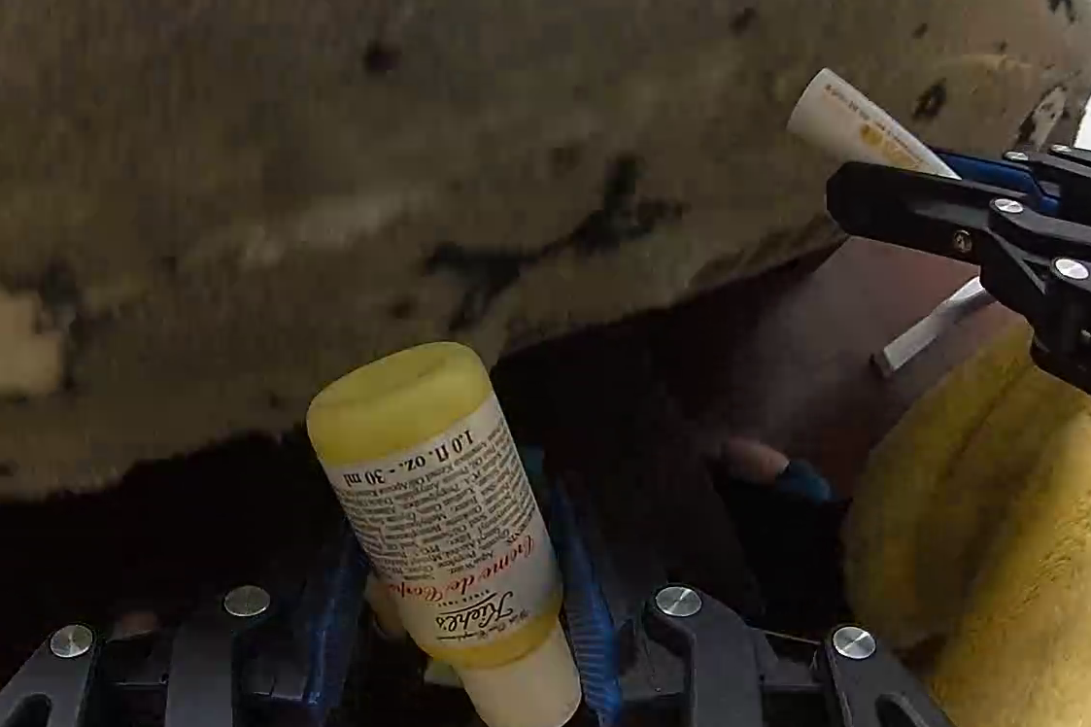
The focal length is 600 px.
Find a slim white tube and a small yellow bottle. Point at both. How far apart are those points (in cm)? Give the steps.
Slim white tube: at (859, 129), depth ≈ 11.5 cm
Small yellow bottle: at (440, 529), depth ≈ 8.6 cm
Difference across the image ≈ 12.6 cm
Depth difference = 11.5 - 8.6 = 2.9 cm
Distance = sqrt(difference across the image^2 + depth difference^2) = sqrt(12.6^2 + 2.9^2) = 12.9 cm
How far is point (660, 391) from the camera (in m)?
0.292
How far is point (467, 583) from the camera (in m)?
0.089
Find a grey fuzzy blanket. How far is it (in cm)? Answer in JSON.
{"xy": [320, 82], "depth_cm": 10.6}
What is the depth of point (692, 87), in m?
0.147
